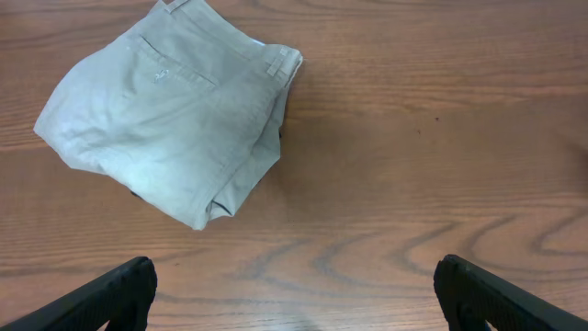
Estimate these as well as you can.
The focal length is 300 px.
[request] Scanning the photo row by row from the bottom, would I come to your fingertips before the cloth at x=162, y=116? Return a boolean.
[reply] True
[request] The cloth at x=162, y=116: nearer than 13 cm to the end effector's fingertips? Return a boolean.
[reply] False
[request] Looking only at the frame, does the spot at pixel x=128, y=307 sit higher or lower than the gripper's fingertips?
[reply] Lower
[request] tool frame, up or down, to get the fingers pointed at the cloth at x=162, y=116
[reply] Down
